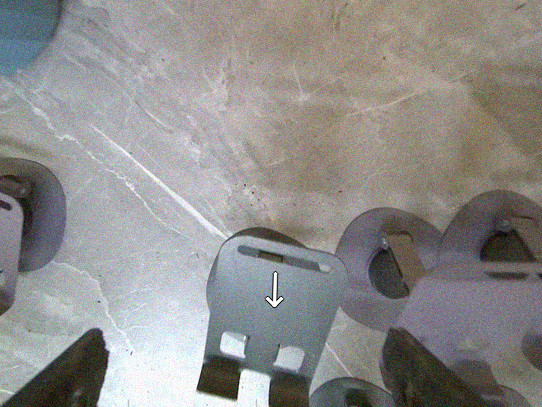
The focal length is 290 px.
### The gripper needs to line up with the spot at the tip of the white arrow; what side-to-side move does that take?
Right: 1.5 centimeters.

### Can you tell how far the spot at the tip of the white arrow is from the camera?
13.7 centimeters.

